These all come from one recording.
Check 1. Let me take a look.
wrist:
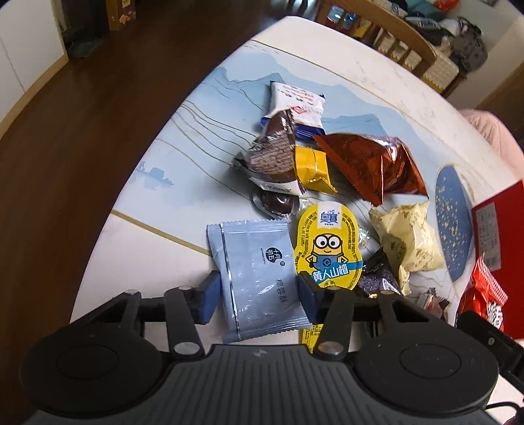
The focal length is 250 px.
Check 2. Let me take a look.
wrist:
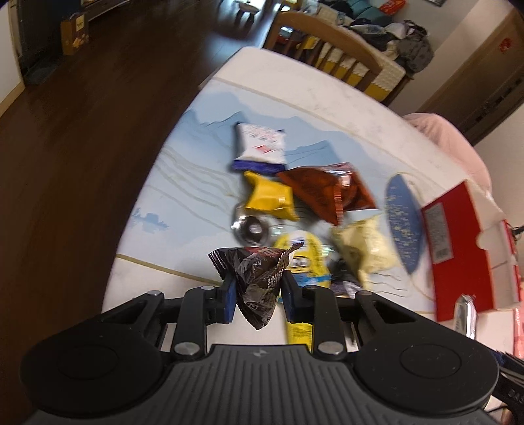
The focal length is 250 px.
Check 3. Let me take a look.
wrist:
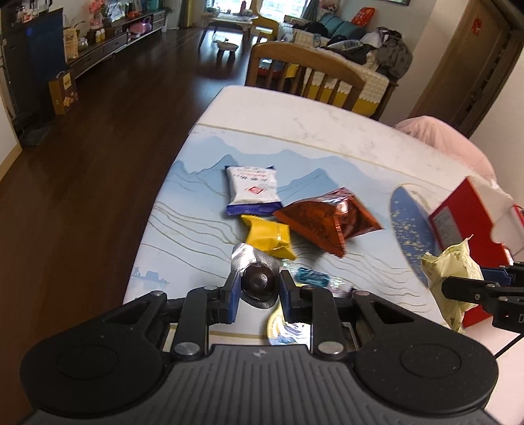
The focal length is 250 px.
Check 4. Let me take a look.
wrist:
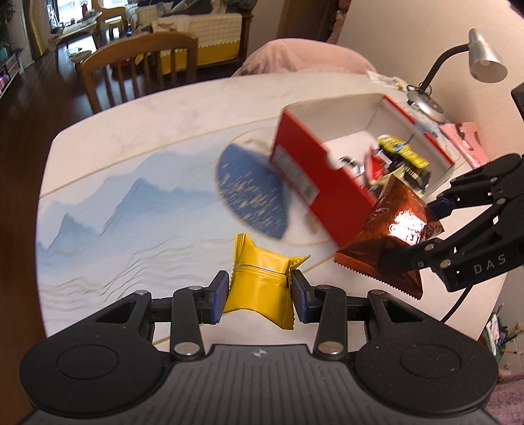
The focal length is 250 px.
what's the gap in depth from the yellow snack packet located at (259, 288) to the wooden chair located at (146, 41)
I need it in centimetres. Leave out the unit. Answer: 49.7
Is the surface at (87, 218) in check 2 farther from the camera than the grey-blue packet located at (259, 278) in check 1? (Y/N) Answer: Y.
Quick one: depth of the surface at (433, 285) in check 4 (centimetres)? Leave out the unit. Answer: 33.2
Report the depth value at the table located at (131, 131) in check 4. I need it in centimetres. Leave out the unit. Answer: 40.0
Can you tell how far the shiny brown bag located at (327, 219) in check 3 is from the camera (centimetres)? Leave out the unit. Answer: 23.3
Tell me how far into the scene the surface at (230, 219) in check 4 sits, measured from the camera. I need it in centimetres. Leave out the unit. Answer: 34.0
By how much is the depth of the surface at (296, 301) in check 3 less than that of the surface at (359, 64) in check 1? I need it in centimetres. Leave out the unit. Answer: 22.5
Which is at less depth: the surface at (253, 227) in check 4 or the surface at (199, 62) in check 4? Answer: surface at (253, 227) in check 4
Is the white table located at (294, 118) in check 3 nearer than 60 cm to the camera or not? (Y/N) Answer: Y.
